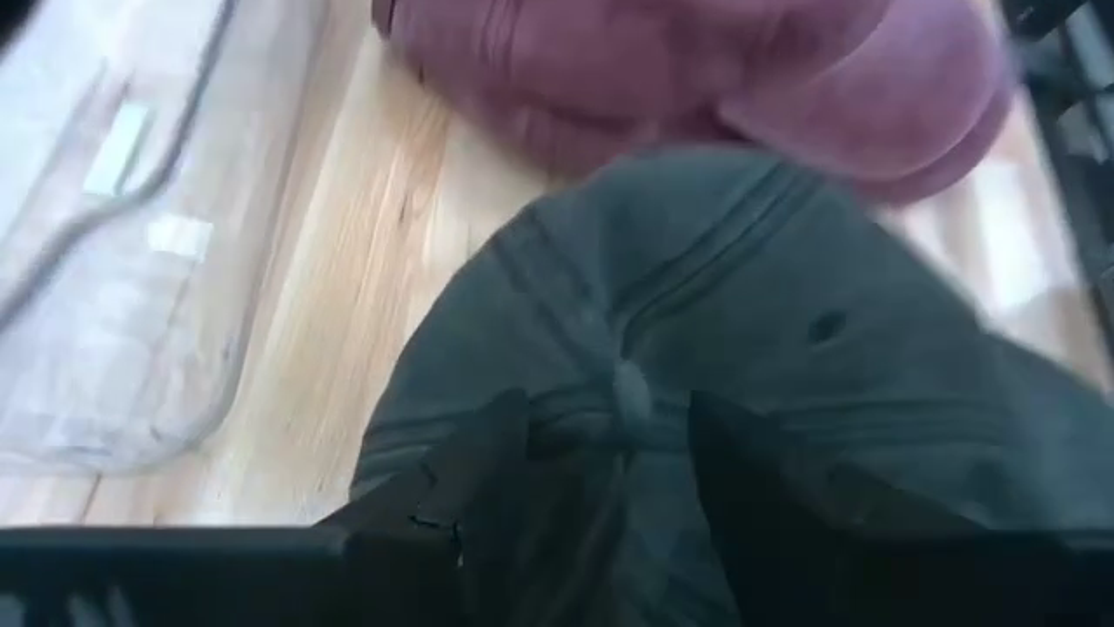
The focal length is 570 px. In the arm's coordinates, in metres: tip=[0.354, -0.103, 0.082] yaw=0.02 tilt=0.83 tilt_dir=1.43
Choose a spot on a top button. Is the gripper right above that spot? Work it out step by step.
Top button: at (630, 392)
Going straight down, the gripper lands at: (609, 421)
Gap right in the image ≈ 0.005 m
Gap up in the image ≈ 0.007 m
Image right, in the arm's axes = (cos(yaw), sin(yaw)) = (cos(0.02), sin(0.02)) = (1.000, 0.020)
Image up, in the arm's axes = (-sin(yaw), cos(yaw)) = (-0.020, 1.000)
Move = gap right × image right + gap up × image up = 0.005 × (1.000, 0.020) + 0.007 × (-0.020, 1.000) = (0.005, 0.007) m
Goal = tip + move = (0.354, -0.103) + (0.005, 0.007) = (0.359, -0.096) m
Length of the move = √(0.005² + 0.007²) = 0.009 m
Lined up (within 0.02 m)? 0.009 < 0.02, so yes
